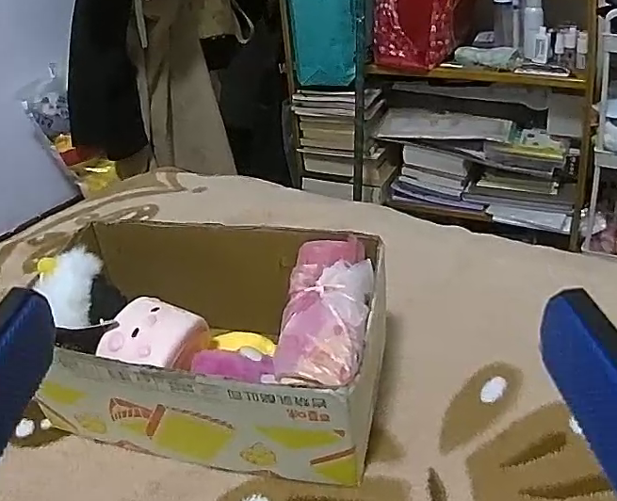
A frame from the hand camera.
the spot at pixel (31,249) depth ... 66.7 cm
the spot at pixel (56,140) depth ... 132.8 cm
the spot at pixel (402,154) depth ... 131.0 cm
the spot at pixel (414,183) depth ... 130.1 cm
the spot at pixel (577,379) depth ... 9.6 cm
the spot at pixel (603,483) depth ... 33.2 cm
